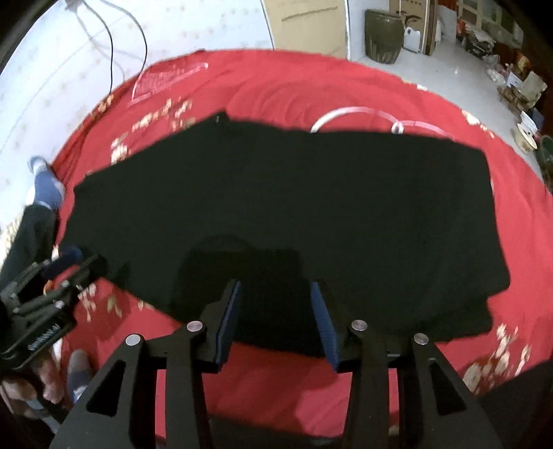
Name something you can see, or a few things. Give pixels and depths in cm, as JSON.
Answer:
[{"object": "pants", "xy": [311, 207], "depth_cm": 16.9}]

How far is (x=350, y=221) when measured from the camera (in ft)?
0.515

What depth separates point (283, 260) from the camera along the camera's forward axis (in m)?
0.159

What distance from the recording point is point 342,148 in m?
0.183

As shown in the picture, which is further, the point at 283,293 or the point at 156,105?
the point at 156,105

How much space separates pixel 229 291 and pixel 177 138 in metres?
0.234

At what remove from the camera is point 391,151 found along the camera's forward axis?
169 millimetres

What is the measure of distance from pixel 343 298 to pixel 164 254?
0.163 m

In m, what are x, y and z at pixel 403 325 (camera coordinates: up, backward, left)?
(-0.067, -0.121, -0.092)

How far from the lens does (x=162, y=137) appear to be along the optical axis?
267mm

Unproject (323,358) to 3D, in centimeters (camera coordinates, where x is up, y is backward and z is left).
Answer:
(-9.4, -13.5, -3.6)

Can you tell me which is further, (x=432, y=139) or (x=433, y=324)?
(x=432, y=139)

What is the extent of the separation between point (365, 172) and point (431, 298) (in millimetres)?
118

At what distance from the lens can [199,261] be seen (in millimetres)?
174

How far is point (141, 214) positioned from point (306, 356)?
223 mm

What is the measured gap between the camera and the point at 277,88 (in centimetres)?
25.5

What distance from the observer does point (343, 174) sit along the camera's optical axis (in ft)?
0.566

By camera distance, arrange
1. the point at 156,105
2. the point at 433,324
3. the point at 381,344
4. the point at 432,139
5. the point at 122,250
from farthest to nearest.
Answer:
the point at 156,105
the point at 122,250
the point at 432,139
the point at 433,324
the point at 381,344
